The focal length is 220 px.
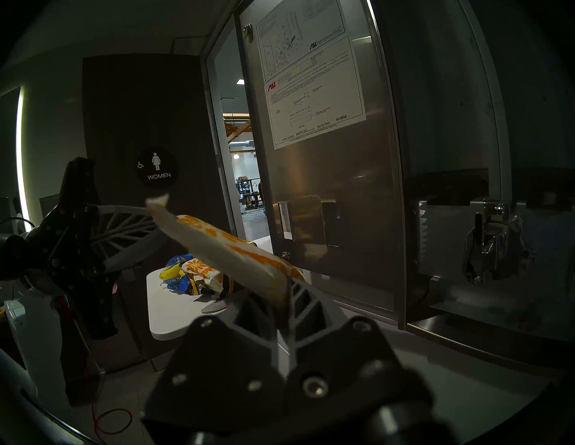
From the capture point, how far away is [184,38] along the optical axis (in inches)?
53.47

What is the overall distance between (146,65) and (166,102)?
12.73 inches

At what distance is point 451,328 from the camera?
0.252 meters

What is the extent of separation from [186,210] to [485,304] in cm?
173.2

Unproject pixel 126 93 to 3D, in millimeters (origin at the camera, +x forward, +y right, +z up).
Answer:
(1317, -1100, 887)

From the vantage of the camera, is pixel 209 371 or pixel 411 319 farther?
pixel 411 319

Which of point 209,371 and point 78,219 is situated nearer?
point 209,371

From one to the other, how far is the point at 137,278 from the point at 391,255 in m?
1.758

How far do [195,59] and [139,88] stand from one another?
525 mm

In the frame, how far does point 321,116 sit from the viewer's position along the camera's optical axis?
1.149 feet

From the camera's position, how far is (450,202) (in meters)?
0.244

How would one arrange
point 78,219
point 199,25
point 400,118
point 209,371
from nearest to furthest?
point 209,371 → point 78,219 → point 400,118 → point 199,25

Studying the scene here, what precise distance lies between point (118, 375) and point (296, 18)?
2.444m

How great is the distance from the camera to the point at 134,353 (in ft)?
5.187

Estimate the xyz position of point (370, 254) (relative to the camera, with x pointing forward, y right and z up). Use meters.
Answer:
(0.347, 0.140, -0.054)

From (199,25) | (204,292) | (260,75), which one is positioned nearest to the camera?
(260,75)

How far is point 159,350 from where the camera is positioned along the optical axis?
63.44 inches

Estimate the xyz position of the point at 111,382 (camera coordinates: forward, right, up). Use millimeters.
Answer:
(1386, -1390, -1310)

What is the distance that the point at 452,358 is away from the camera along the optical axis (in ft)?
0.952

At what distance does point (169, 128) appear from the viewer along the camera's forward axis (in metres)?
1.521

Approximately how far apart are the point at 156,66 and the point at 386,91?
1872 mm

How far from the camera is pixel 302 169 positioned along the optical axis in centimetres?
41.1

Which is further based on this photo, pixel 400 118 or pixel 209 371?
pixel 400 118
